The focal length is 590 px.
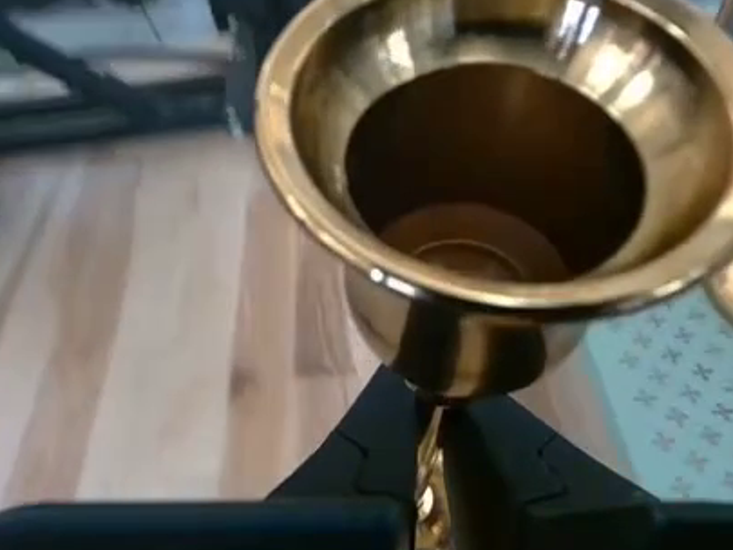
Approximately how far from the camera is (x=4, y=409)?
1.271 ft

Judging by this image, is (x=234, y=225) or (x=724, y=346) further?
(x=234, y=225)

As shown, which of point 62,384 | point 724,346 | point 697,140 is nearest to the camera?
point 697,140

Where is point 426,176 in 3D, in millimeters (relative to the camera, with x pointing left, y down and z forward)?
(-9, -15, 92)

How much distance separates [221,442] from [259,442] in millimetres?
24

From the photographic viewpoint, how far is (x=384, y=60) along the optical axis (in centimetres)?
8.2

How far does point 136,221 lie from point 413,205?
0.45 meters

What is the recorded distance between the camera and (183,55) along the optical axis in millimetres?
662

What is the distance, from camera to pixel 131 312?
431mm

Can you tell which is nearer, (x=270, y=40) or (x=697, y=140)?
(x=697, y=140)

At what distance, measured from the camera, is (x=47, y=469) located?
1.169 feet

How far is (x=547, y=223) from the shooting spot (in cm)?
9.0

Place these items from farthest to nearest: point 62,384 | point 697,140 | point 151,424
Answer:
point 62,384, point 151,424, point 697,140

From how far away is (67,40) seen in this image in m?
0.71

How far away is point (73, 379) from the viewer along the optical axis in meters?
0.40

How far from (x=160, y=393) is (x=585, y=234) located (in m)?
0.35

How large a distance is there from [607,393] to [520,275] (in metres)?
0.14

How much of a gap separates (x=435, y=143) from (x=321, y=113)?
0.02 m

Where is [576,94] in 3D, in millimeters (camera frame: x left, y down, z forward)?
(-30, -25, 83)

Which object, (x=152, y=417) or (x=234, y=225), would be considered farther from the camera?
(x=234, y=225)

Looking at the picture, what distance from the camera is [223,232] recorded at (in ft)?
1.56

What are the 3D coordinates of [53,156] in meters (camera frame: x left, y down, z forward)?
(0.302, -0.114, 0.567)
